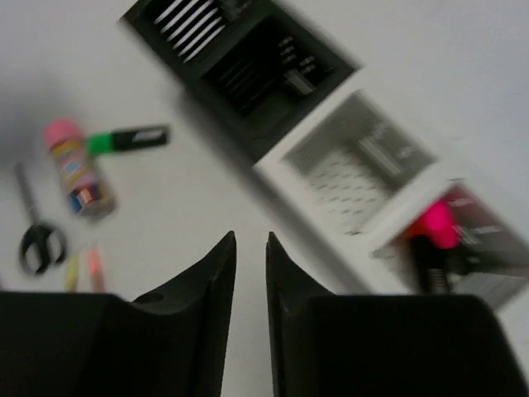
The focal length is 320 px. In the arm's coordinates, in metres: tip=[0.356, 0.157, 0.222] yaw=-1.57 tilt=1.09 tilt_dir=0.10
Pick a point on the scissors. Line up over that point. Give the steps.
Scissors: pixel (43, 244)
Going straight down, the gripper lands at: (294, 256)
Gap right in the image ≈ -0.317 m
Gap up in the image ≈ 0.013 m
Image right, in the arm's axes = (cos(yaw), sin(yaw)) = (cos(-1.57), sin(-1.57)) = (0.001, -1.000)
Image up, in the arm's axes = (-sin(yaw), cos(yaw)) = (1.000, 0.001)
Move = gap right * image right + gap up * image up = -0.317 * (0.001, -1.000) + 0.013 * (1.000, 0.001) = (0.013, 0.317) m
Goal = tip + move = (0.356, 0.157) + (0.013, 0.317) = (0.369, 0.474) m
Distance to move = sqrt(0.013^2 + 0.317^2) = 0.317 m
Lined up before moving (within 0.02 m)? 0.317 >= 0.02, so no
